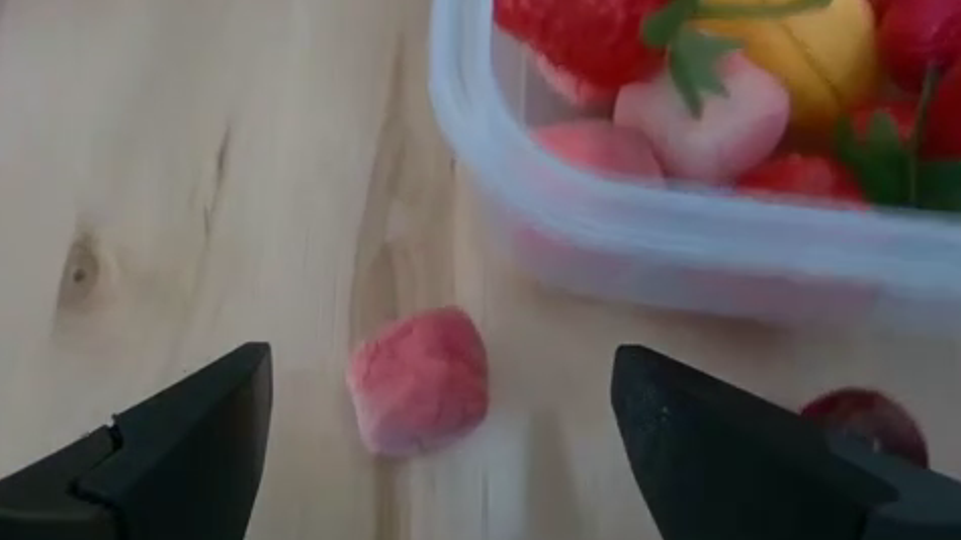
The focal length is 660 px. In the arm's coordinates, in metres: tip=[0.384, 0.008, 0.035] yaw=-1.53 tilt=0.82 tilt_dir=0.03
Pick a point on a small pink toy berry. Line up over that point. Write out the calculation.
Small pink toy berry: pixel (417, 379)
Going straight down, the gripper lands at: (442, 386)
Offset right in the picture ~ -0.004 m
Offset up in the picture ~ 0.001 m
Picture right, in the arm's axes = (cos(yaw), sin(yaw)) = (cos(-1.53), sin(-1.53)) = (0.041, -0.999)
Picture up, in the arm's axes = (-sin(yaw), cos(yaw)) = (0.999, 0.041)
Move = offset right * picture right + offset up * picture up = -0.004 * (0.041, -0.999) + 0.001 * (0.999, 0.041) = (0.001, 0.004) m
New position = tip + move = (0.384, 0.008) + (0.001, 0.004) = (0.385, 0.012) m
Distance to move = sqrt(0.001**2 + 0.004**2) = 0.004 m
Lined up already (within 0.02 m)? 0.004 < 0.02, so yes
